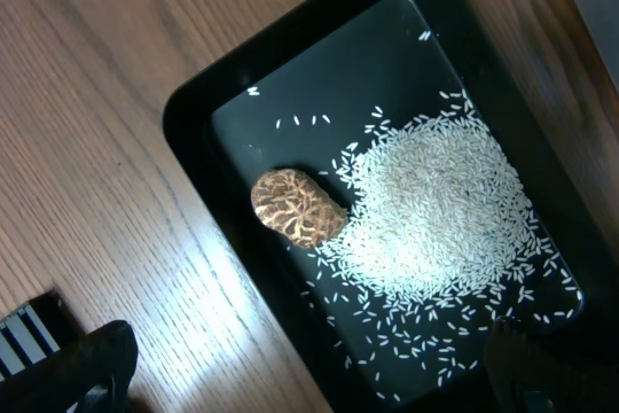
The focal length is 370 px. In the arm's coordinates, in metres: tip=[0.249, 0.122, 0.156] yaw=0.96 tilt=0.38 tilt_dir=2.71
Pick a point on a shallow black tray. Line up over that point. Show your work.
Shallow black tray: pixel (350, 39)
Spot straight below the gripper: (325, 240)
Offset right in the image ≈ 0.014 m
Offset up in the image ≈ 0.131 m
Image right, in the arm's axes = (cos(yaw), sin(yaw)) = (cos(0.96), sin(0.96)) = (0.574, 0.819)
Image up, in the arm's axes = (-sin(yaw), cos(yaw)) = (-0.819, 0.574)
Move = offset right · image right + offset up · image up = 0.014 · (0.574, 0.819) + 0.131 · (-0.819, 0.574) = (-0.099, 0.087) m
New position = tip + move = (0.249, 0.122) + (-0.099, 0.087) = (0.150, 0.209) m
Distance to move = √((-0.099)² + 0.087²) = 0.132 m
Lined up before moving (within 0.02 m)? 0.132 ≥ 0.02, so no
